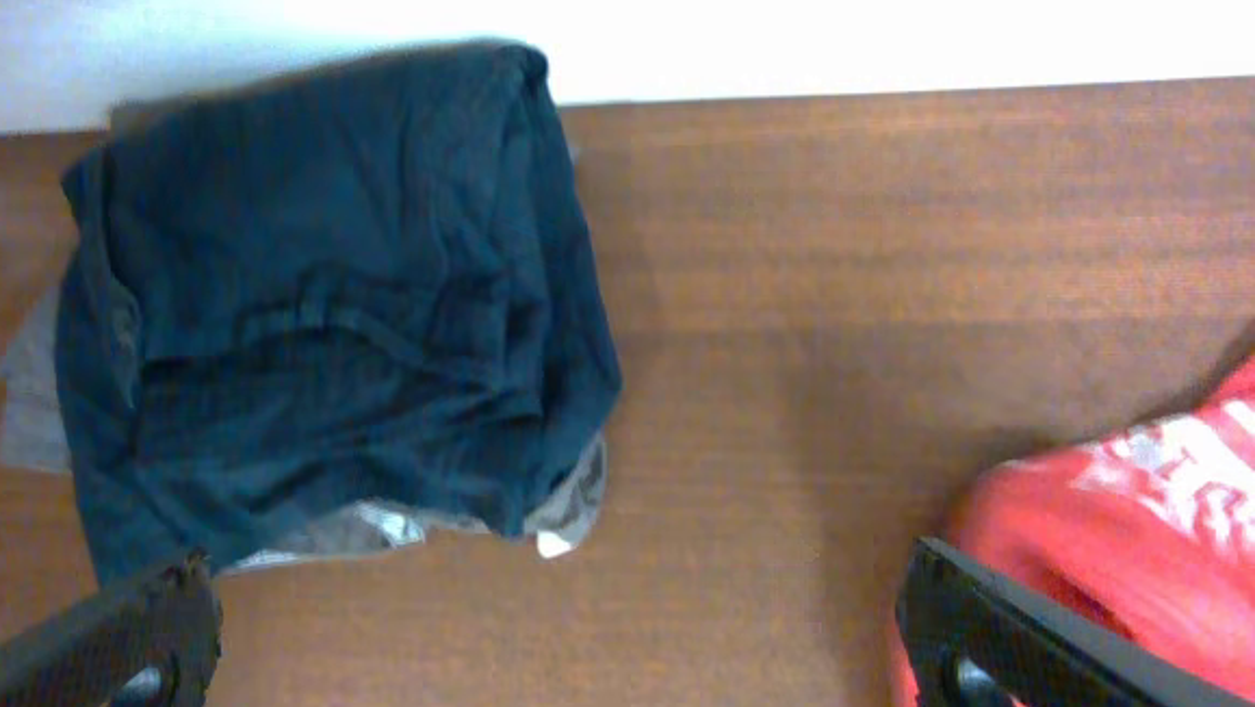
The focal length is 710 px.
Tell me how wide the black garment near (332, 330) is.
approximately 27.6cm
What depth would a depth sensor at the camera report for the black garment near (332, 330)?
approximately 34.9cm
